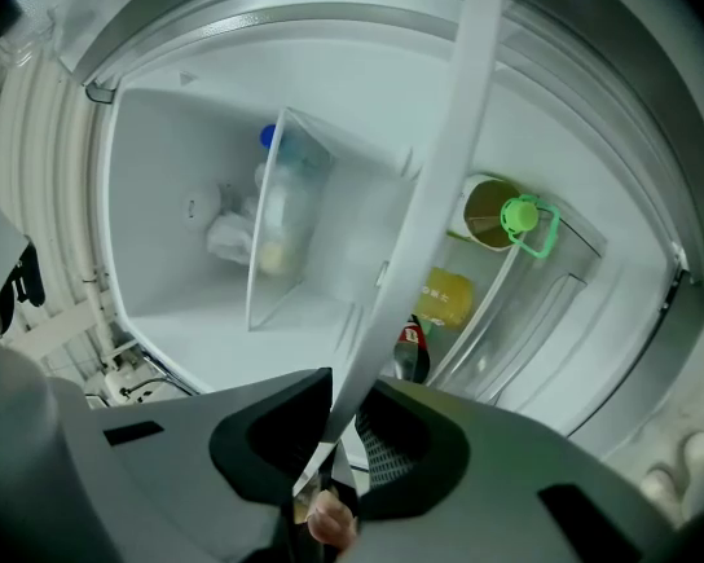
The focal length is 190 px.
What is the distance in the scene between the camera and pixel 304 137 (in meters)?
0.30

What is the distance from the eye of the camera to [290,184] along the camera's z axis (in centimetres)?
33.9

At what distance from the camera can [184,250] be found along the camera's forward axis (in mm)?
355

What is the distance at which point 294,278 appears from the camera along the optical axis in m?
0.57

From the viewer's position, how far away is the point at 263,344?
0.37 meters

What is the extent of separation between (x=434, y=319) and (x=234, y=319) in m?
0.41

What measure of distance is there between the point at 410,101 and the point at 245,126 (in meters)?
0.36

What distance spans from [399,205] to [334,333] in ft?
1.22

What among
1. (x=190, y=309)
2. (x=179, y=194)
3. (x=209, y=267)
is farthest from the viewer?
(x=209, y=267)

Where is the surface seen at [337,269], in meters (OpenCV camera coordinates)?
(-0.045, -0.035, 0.592)

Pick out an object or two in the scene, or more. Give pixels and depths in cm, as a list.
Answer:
- green-capped bottle (519, 214): 15.8 cm
- strip (441, 197): 5.1 cm

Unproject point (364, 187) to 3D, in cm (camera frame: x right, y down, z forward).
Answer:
(3.4, -25.4, 49.2)

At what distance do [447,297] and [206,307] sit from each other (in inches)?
19.39

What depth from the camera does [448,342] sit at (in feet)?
1.10

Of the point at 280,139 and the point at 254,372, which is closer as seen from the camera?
the point at 280,139

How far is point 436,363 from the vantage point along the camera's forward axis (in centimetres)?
33.3

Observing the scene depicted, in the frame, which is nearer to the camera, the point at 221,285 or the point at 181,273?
the point at 181,273

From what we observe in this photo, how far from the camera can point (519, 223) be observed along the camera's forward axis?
161mm
